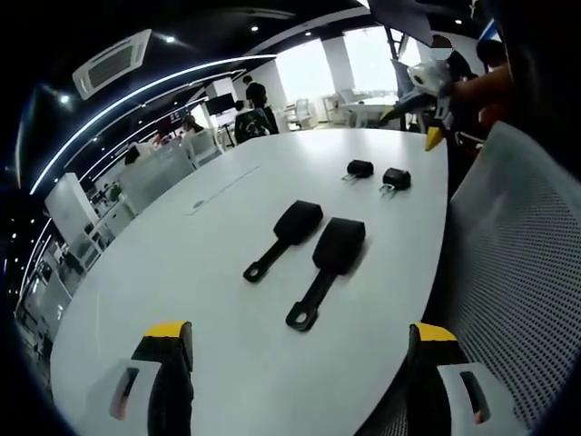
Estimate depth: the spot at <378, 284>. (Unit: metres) 0.204 m
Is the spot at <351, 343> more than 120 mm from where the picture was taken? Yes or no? yes
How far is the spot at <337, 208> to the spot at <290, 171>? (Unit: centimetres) 22.5 cm
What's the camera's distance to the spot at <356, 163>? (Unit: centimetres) 39.5 cm
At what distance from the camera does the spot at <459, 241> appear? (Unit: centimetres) 20.2 cm
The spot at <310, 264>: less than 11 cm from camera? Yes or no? no
